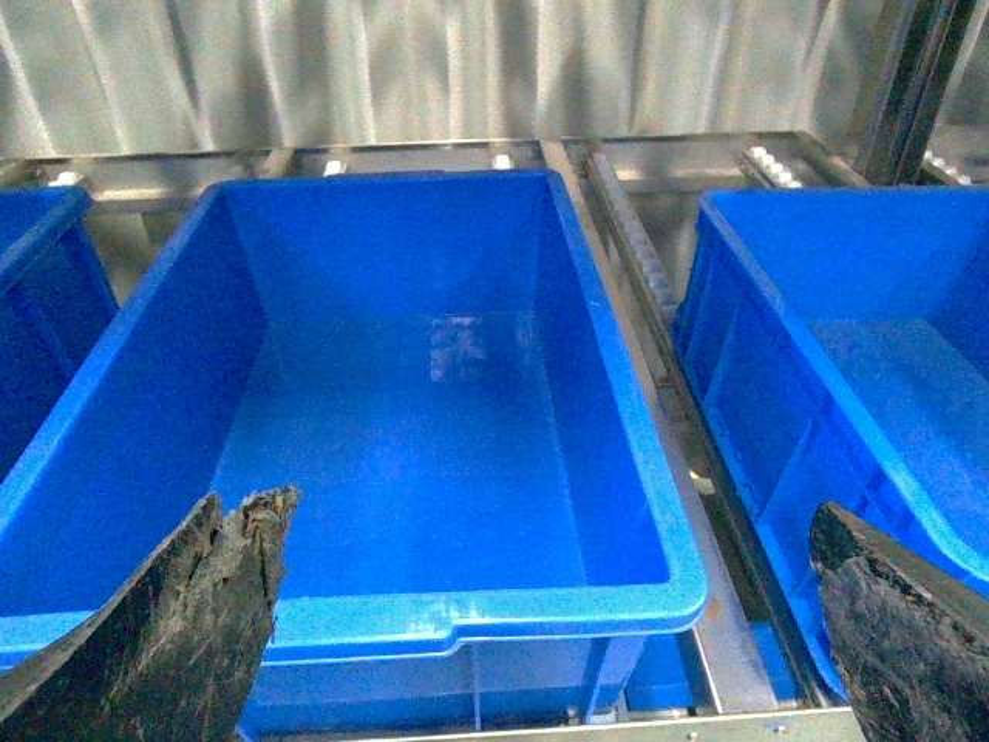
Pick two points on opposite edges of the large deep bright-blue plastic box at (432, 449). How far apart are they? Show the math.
True size ≈ 35.6 cm
Edge pixels: (19, 464), (657, 441)
Apparent size = √((657 − 19)² + (464 − 441)²) = 638 px
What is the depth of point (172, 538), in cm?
7.9
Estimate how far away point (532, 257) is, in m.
0.725
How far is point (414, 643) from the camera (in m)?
0.259
